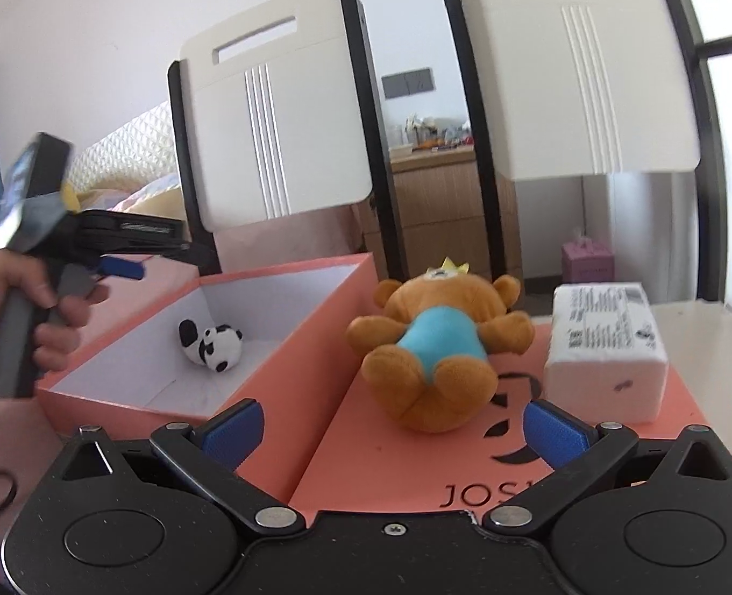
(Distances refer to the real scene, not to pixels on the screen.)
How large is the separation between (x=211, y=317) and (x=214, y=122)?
30.6 cm

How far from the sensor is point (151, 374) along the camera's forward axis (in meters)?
0.49

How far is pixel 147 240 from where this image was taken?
27.2cm

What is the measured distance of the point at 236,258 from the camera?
68.6 cm

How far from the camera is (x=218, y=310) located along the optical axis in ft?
1.98

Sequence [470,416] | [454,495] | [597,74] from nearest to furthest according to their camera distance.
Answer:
[454,495] → [470,416] → [597,74]

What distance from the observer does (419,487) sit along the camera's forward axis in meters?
0.24

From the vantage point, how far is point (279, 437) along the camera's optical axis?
0.861ft

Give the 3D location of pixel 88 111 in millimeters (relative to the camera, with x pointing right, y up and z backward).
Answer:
(-1459, 957, -1538)

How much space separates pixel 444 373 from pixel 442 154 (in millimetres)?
781

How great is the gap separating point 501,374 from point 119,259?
332 mm

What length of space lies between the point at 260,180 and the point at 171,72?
26.7 centimetres

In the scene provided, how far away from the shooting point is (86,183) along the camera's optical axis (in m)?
1.60

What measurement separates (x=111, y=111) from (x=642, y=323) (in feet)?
7.02

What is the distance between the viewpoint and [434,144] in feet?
3.88

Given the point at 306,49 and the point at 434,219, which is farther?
the point at 434,219

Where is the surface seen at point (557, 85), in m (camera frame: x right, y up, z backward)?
(0.229, 0.262, -0.400)

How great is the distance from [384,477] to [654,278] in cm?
76.0

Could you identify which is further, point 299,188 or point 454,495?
point 299,188

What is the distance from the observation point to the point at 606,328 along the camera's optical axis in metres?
0.25

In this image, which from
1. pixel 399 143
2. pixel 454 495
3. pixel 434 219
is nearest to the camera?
pixel 454 495

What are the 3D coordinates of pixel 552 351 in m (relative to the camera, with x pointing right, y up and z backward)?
(0.127, -0.037, -0.253)

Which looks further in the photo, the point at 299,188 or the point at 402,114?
the point at 402,114
